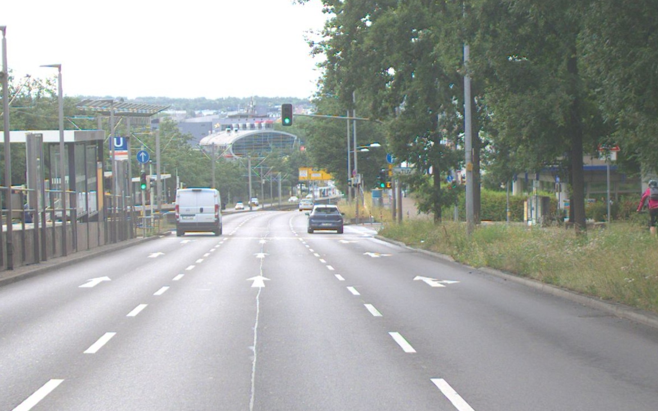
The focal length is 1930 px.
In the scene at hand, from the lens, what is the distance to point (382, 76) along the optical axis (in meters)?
58.1

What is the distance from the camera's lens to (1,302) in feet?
94.6

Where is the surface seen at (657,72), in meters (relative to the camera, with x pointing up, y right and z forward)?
(1.72, 4.27, 25.20)

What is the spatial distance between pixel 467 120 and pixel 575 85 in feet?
75.1

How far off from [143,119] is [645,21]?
51.5 m

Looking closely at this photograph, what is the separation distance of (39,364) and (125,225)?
4633 cm

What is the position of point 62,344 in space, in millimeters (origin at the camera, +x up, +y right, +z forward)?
(-1500, -2889, 20790)

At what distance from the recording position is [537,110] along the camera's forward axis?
1456 inches

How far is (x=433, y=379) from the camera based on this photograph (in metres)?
17.3

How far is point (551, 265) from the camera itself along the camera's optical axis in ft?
115

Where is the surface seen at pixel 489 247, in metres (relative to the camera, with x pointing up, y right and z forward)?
(-1.05, 4.01, 48.40)

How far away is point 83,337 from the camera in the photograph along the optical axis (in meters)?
21.7

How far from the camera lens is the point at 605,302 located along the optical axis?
28.2m

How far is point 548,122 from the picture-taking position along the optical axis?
3731 centimetres

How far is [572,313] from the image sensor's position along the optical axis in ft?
86.6
